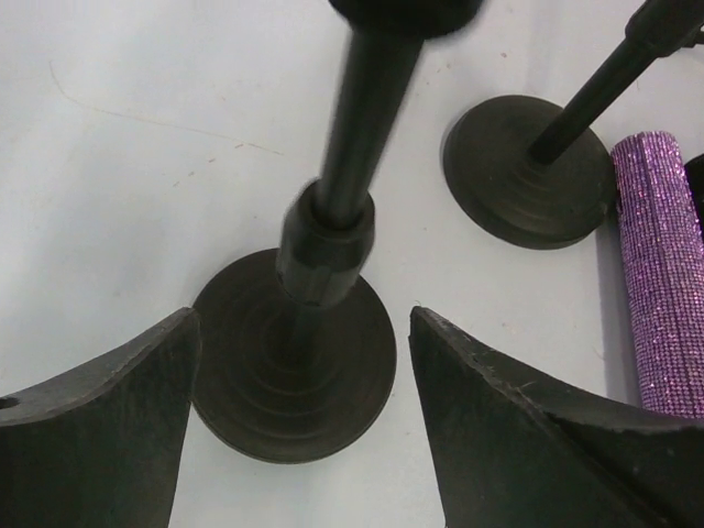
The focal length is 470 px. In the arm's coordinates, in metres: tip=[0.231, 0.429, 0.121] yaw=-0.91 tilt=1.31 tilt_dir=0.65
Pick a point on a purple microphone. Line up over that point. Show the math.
Purple microphone: at (685, 367)
Going straight down, the gripper lands at: (304, 320)
Offset right in the picture ≈ 0.192 m
Offset up in the picture ≈ 0.004 m
Picture right, in the arm's axes = (cos(yaw), sin(yaw)) = (cos(-0.91), sin(-0.91)) = (0.614, -0.790)
Picture up, in the arm's axes = (-sin(yaw), cos(yaw)) = (0.790, 0.614)
Move = offset right × picture right + offset up × picture up = 0.192 × (0.614, -0.790) + 0.004 × (0.790, 0.614) = (0.121, -0.149) m
Target = tip + move = (0.231, 0.429) + (0.121, -0.149) = (0.352, 0.280) m
Distance to move = √(0.121² + (-0.149)²) = 0.192 m
Lined up before the move (within 0.02 m)? 0.192 ≥ 0.02, so no
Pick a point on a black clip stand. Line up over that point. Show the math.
Black clip stand: at (527, 167)
Going straight down, the gripper lands at: (304, 320)
Offset right in the picture ≈ 0.139 m
Offset up in the picture ≈ 0.129 m
Picture right, in the arm's axes = (cos(yaw), sin(yaw)) = (cos(-0.91), sin(-0.91)) = (0.614, -0.790)
Picture up, in the arm's axes = (-sin(yaw), cos(yaw)) = (0.790, 0.614)
Move = offset right × picture right + offset up × picture up = 0.139 × (0.614, -0.790) + 0.129 × (0.790, 0.614) = (0.187, -0.031) m
Target = tip + move = (0.231, 0.429) + (0.187, -0.031) = (0.418, 0.398) m
Distance to move = √(0.187² + (-0.031)²) = 0.190 m
Lined up before the move (within 0.02 m)? 0.190 ≥ 0.02, so no
